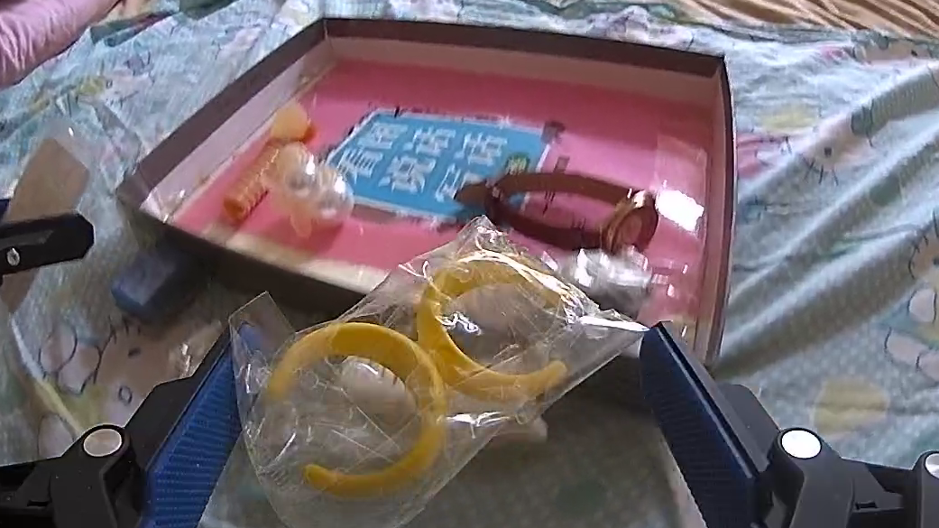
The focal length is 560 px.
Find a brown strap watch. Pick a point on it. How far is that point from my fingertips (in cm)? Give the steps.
Where the fingertips would meet: at (455, 337), depth: about 12.9 cm
Brown strap watch: at (629, 223), depth: about 23.4 cm
Ahead = object depth - fingertip depth = 23.4 - 12.9 = 10.5 cm
Right of the fingertips: about 7.7 cm
Down from the fingertips: about -1.9 cm
Distance = sqrt(ahead^2 + right^2 + down^2) = sqrt(10.5^2 + 7.7^2 + (-1.9)^2) = 13.2 cm
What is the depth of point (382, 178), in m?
0.307
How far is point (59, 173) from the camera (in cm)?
18.4
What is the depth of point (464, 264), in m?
0.120
